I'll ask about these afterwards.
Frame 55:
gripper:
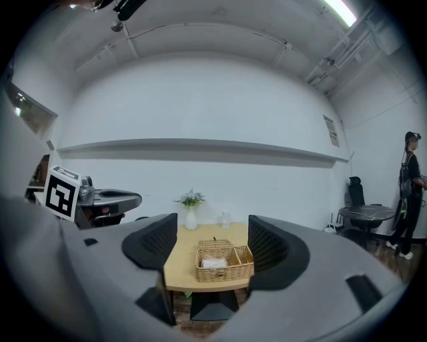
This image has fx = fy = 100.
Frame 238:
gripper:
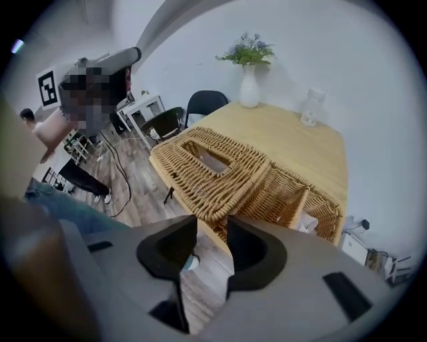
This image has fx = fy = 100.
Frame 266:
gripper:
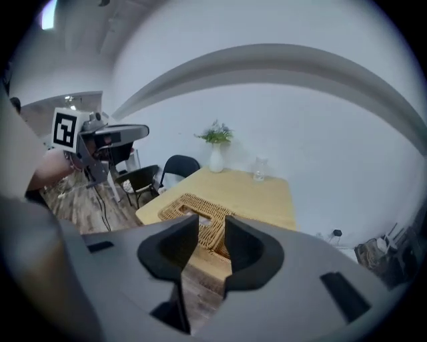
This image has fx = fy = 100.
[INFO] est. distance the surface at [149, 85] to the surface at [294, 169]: 55.4in
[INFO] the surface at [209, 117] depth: 27.3in
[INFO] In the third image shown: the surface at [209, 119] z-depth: 27.5in
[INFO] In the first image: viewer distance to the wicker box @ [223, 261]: 13.3in
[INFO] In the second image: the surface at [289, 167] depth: 8.9in
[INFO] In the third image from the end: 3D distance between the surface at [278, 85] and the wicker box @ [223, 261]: 75.7in
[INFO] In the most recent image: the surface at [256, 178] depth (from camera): 22.6in
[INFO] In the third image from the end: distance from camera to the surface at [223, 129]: 32.5in
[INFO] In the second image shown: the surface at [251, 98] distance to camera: 16.1in
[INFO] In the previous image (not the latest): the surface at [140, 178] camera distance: 48.8in
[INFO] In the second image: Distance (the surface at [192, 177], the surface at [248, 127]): 12.5in
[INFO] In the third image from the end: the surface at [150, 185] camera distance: 33.6in
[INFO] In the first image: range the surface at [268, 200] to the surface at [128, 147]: 62.1in
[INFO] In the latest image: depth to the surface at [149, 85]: 28.4in
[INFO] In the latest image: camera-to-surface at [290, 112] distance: 17.3in
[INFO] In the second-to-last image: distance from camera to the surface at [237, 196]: 4.4in
